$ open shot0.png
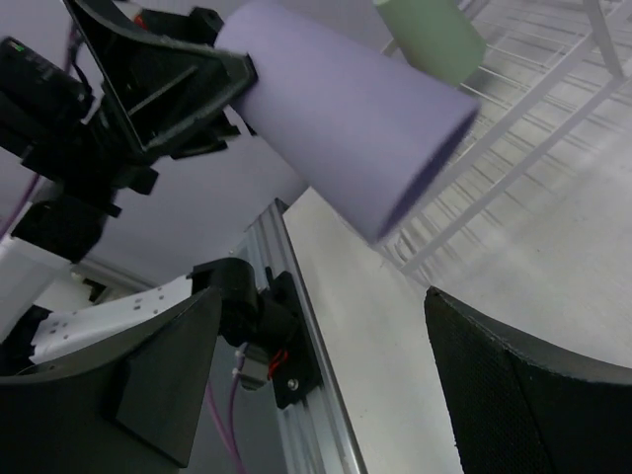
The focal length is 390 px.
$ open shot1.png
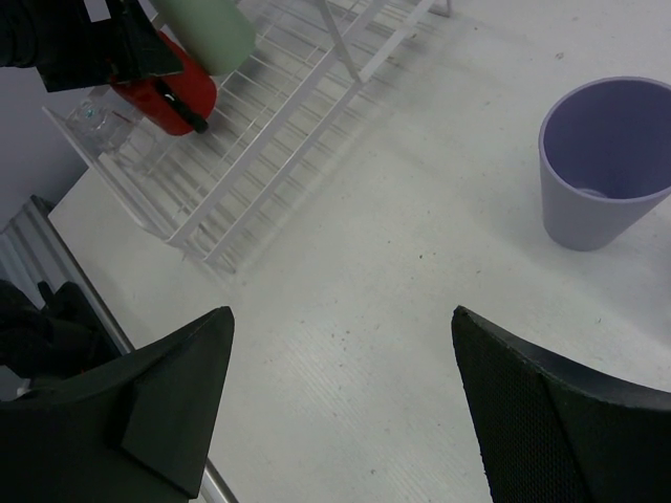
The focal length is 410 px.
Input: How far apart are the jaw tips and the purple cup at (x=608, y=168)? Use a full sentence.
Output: The separation between the fingertips and the purple cup at (x=608, y=168) measures 288mm.
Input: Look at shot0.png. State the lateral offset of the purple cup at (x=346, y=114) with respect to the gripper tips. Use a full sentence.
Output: Laterally, the purple cup at (x=346, y=114) lies away from the gripper tips by 11mm to the right.
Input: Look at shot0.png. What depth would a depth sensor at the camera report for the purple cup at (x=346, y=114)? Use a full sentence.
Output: In camera coordinates, the purple cup at (x=346, y=114) has a depth of 163mm.
